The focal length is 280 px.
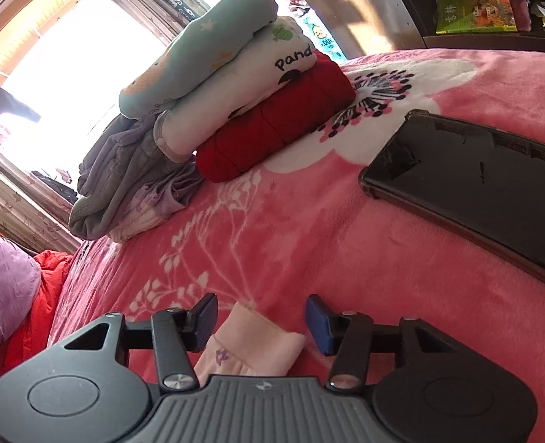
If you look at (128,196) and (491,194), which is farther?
(128,196)

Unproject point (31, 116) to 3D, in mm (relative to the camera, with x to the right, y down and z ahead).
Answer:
(-2327, -1068, 1855)

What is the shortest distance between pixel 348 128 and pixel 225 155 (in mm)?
129

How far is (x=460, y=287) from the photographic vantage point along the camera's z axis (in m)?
0.105

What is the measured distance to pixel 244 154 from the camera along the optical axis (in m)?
0.287

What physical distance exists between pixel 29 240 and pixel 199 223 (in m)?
2.152

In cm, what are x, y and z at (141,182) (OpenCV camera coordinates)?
(-16.7, -5.2, 33.5)

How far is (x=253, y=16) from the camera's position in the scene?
193 millimetres

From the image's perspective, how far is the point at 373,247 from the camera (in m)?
0.151

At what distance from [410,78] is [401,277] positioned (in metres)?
0.193

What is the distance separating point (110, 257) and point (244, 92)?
38.8 cm

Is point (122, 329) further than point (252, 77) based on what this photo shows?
No

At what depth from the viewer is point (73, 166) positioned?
2725 mm

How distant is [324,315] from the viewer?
0.326 ft

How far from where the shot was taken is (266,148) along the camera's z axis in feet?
0.925

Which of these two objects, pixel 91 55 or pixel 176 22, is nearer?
pixel 176 22

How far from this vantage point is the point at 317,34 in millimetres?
1062
